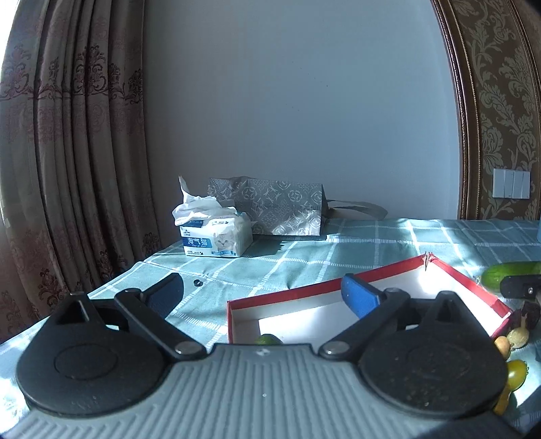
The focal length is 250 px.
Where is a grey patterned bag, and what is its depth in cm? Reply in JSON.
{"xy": [282, 208], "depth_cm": 57.8}
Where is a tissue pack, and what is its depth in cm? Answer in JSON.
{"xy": [213, 229], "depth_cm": 49.9}
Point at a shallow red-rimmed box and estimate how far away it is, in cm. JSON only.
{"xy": [312, 314], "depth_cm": 30.1}
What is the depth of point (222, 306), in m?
0.346
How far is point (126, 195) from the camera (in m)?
0.939
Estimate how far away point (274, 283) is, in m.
0.395
